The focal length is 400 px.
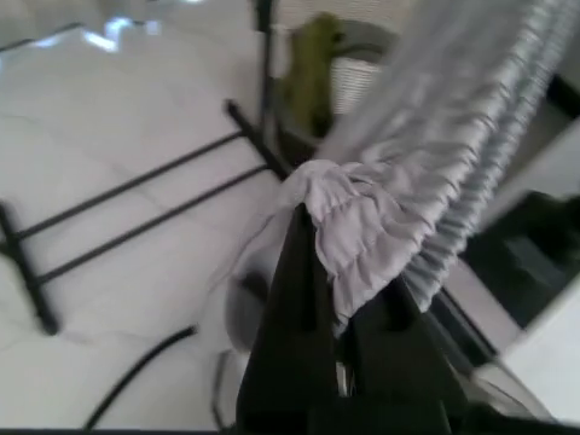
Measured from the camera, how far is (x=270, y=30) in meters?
0.822

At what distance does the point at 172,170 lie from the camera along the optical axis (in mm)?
1160

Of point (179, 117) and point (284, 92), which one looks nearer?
point (284, 92)

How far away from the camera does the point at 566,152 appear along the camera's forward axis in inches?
29.98

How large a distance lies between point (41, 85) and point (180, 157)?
20.63 inches

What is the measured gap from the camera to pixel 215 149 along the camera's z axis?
3.957ft

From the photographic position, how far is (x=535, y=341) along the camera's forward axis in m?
1.013

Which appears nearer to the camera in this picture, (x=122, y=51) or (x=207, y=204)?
(x=207, y=204)

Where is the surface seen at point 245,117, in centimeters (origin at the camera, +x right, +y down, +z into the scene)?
(-13.8, -31.4, 123.4)

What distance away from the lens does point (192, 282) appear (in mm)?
1024

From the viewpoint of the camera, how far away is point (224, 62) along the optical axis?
137.3 centimetres

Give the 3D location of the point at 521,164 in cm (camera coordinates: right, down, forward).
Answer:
(78.2, -17.7, 130.4)

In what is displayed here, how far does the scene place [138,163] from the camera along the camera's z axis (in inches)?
45.69

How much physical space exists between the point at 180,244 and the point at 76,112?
0.564 m

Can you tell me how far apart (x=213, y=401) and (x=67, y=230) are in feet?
1.948

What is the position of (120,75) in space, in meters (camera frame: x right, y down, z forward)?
(-0.564, -0.472, 1.297)

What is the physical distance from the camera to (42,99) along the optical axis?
1.217m

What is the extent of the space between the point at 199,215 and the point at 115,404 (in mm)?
506

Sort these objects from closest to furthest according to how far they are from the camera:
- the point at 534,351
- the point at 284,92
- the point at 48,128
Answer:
the point at 284,92, the point at 534,351, the point at 48,128

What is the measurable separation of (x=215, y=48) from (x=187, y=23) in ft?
0.523

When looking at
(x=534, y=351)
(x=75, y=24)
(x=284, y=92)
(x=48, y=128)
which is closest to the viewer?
(x=284, y=92)

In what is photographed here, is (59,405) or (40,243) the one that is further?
(40,243)

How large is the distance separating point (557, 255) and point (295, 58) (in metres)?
0.580
